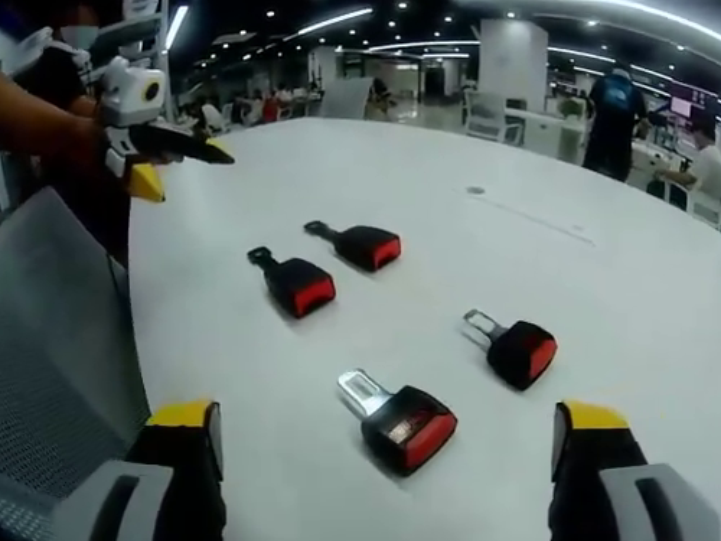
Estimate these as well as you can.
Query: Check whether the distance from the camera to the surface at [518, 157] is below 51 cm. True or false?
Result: False.
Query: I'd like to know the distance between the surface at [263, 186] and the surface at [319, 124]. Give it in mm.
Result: 1112 mm.
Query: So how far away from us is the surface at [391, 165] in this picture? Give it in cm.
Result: 76.1 cm.
